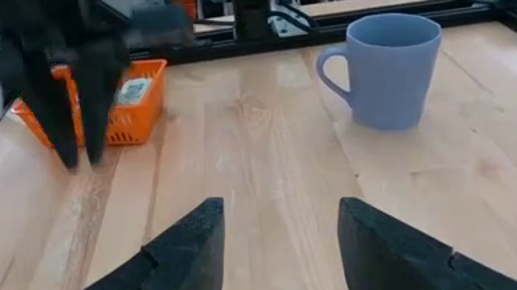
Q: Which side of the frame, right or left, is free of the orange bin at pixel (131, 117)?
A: right
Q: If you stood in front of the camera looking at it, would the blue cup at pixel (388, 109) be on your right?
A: no
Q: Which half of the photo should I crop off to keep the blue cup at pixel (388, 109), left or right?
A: left
